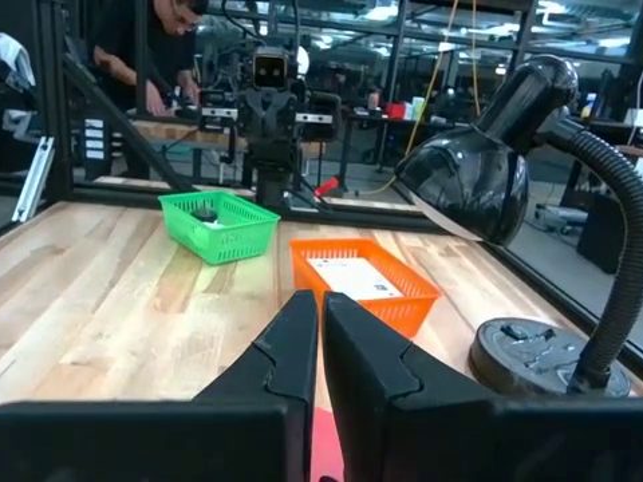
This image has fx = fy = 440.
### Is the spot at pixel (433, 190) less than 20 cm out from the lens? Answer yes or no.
No.

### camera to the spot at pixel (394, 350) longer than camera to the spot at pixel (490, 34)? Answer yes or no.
No.

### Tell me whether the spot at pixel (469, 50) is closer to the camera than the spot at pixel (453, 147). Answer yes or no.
No.

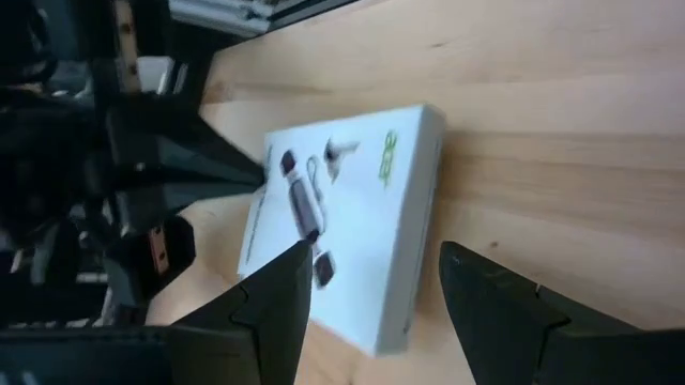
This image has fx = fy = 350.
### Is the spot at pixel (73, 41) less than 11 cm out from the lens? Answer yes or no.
No.

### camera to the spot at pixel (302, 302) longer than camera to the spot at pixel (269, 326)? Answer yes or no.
Yes.

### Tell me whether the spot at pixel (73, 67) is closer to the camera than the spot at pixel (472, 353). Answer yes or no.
No.

